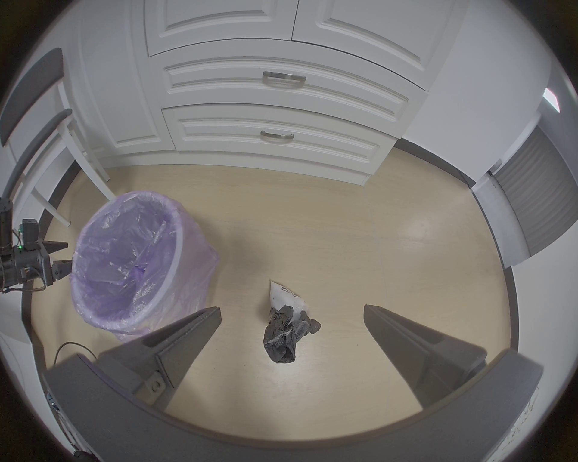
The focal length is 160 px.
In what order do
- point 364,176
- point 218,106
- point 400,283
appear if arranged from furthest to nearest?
1. point 364,176
2. point 400,283
3. point 218,106

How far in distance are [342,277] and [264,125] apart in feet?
1.727

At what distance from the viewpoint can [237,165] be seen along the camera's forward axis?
590 millimetres

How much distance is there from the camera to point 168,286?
16.5cm

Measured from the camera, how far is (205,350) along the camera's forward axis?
0.302m

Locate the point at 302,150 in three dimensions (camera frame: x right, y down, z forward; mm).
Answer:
(47, -285, 508)

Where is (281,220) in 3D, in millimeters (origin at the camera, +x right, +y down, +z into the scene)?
(-23, -38, 508)

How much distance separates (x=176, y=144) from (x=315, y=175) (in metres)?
0.570

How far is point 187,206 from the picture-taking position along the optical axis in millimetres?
481

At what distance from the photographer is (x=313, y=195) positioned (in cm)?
57.8

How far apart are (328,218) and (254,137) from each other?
37.8 cm

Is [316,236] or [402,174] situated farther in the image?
[402,174]

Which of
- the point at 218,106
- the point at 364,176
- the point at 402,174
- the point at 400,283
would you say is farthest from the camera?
the point at 402,174

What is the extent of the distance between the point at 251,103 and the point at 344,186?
18.55 inches

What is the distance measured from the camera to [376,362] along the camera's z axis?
1.093ft

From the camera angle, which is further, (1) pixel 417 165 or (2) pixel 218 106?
(1) pixel 417 165

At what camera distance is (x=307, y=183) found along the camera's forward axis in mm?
603

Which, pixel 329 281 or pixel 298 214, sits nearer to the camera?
pixel 329 281

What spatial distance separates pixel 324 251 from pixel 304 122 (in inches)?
15.82

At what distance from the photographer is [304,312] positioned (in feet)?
1.039

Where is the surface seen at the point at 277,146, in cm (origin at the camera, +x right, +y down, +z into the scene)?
(-3.9, -29.4, 50.0)

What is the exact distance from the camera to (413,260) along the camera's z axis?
0.511 m

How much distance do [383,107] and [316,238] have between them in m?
0.450
